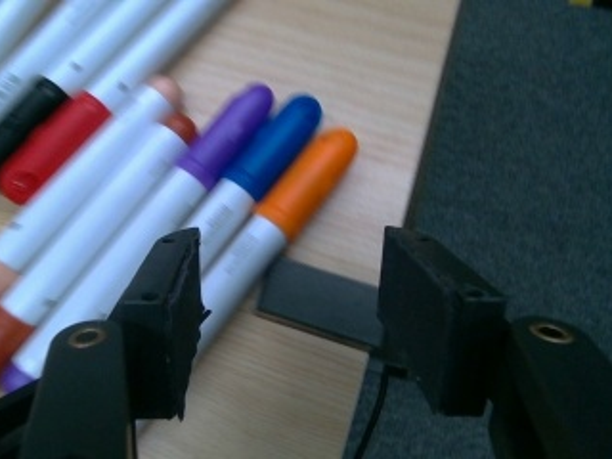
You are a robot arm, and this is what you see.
The actual distance between the purple marker located at (88, 301) and the blue-capped marker located at (251, 174) is close to 69 mm.
The width across the blue cap located at (280, 140) works out to 16 mm.
